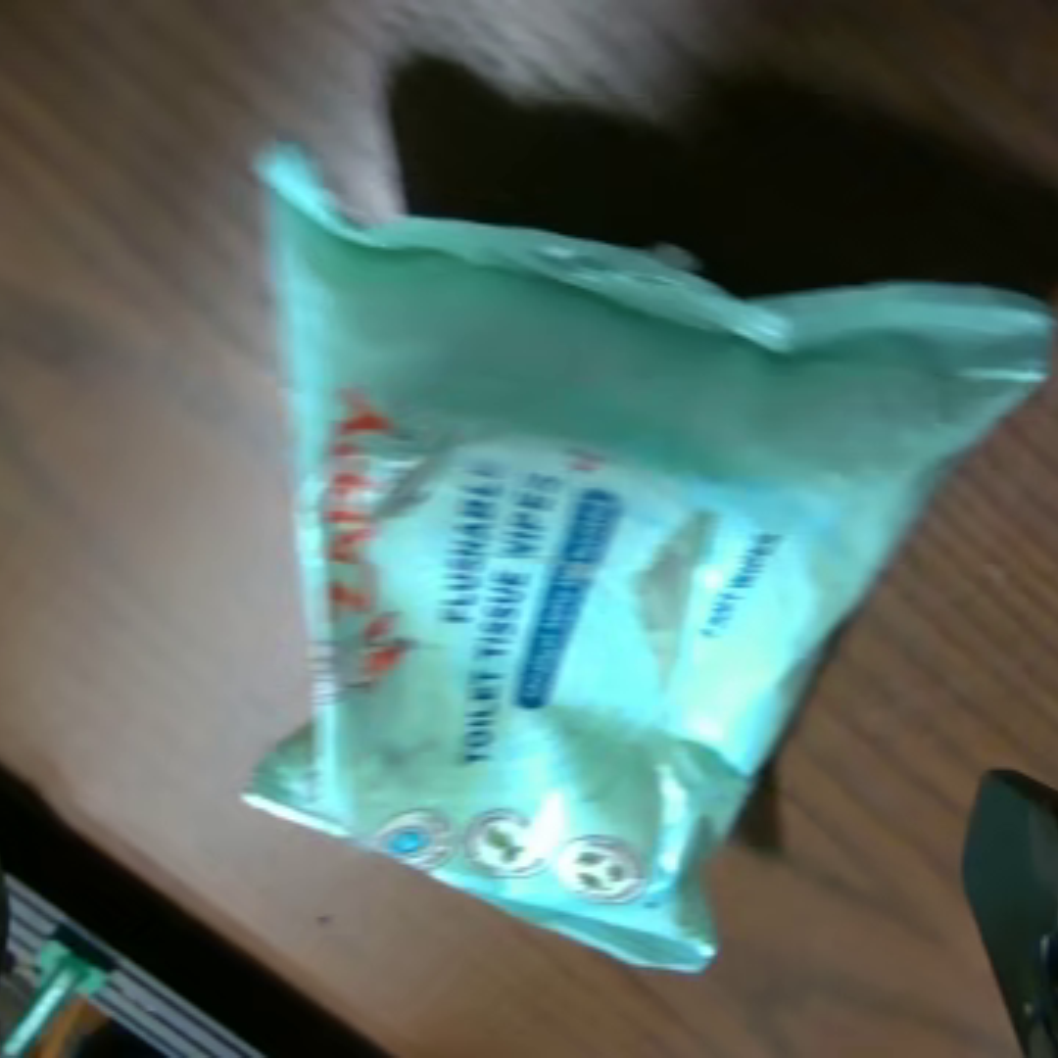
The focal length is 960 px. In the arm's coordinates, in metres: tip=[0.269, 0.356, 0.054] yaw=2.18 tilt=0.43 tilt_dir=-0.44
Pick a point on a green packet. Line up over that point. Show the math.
Green packet: pixel (624, 456)
Going straight down, the gripper lands at: (555, 654)
Offset right in the picture: about 0.005 m
Offset up in the picture: about 0.028 m
Picture right, in the arm's axes = (cos(yaw), sin(yaw)) = (cos(2.18), sin(2.18)) = (-0.572, 0.820)
Picture up, in the arm's axes = (-sin(yaw), cos(yaw)) = (-0.820, -0.572)
Move = offset right * picture right + offset up * picture up = 0.005 * (-0.572, 0.820) + 0.028 * (-0.820, -0.572) = (-0.026, -0.012) m
Target = tip + move = (0.269, 0.356) + (-0.026, -0.012) = (0.243, 0.344) m
Distance to move = sqrt((-0.026)^2 + (-0.012)^2) = 0.029 m
Lined up already (within 0.02 m)? 0.029 >= 0.02, so no
